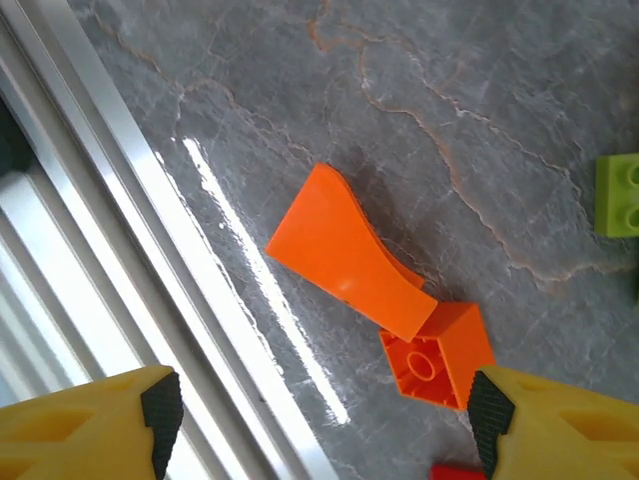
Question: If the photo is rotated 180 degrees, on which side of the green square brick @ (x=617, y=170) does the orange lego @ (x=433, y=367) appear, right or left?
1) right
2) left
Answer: 1)

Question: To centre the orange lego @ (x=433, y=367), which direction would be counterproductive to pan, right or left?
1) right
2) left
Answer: 2)

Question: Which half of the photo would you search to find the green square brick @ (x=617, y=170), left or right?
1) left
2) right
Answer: 2)

